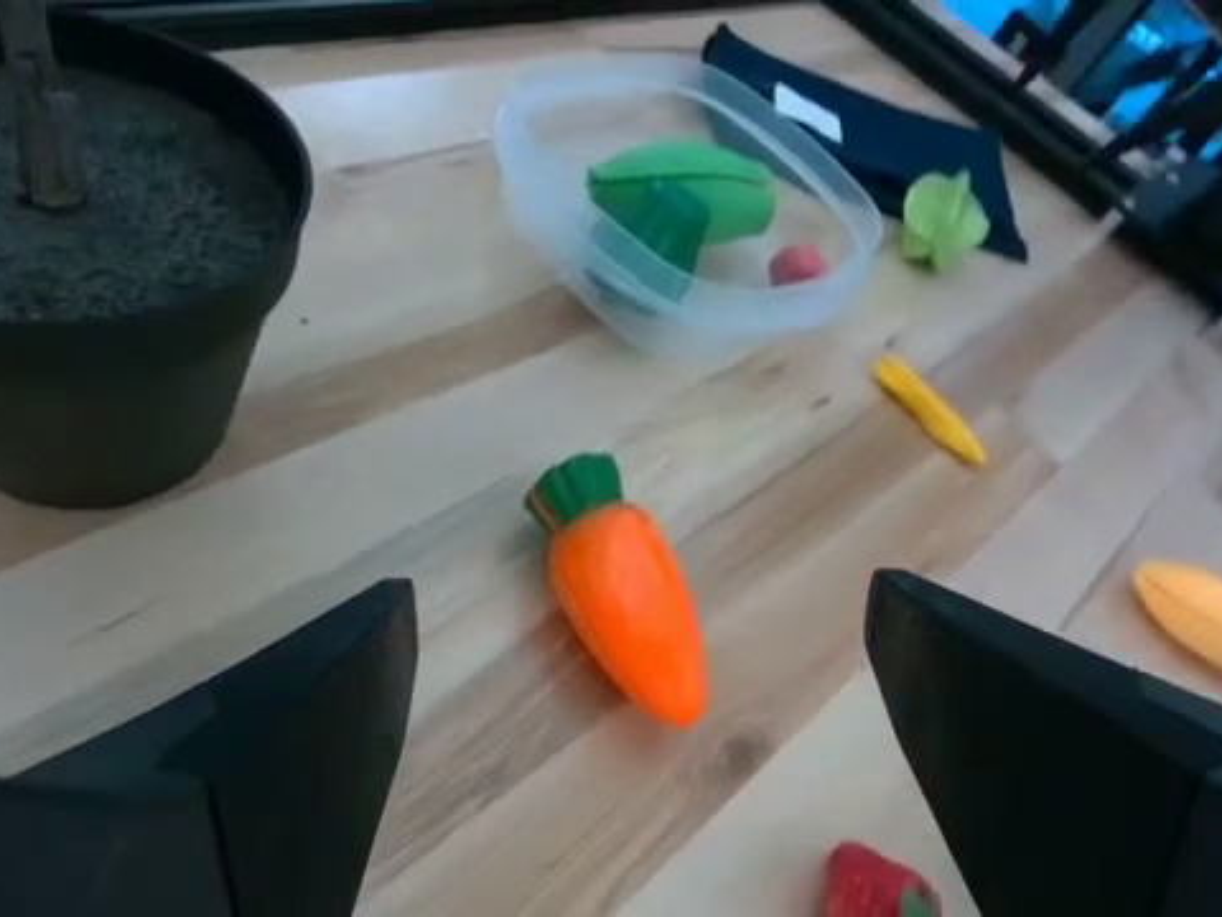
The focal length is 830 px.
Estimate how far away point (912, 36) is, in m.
0.686
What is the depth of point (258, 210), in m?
0.226
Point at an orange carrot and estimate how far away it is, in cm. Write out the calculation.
Position in the image: (627, 599)
Edge pixels: (553, 466), (695, 722)
Size in the image = √((695 - 553)² + (722 - 466)²) = 293 px
Physical size ≈ 9.2 cm
Distance from the camera = focal length × physical size / size in the image = 830 × 9.2 / 293 = 26.1 cm
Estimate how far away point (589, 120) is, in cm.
46.7
